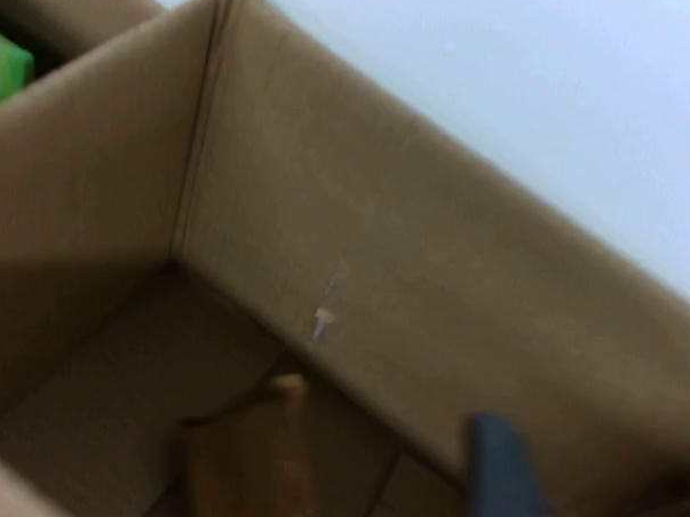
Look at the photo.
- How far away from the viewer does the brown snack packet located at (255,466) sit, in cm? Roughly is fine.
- The camera is 35 centimeters from the brown snack packet located at (255,466).
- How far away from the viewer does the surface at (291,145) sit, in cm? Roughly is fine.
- The camera is 28 centimeters from the surface at (291,145).
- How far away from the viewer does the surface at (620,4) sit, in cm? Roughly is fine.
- The camera is 21 centimeters from the surface at (620,4).
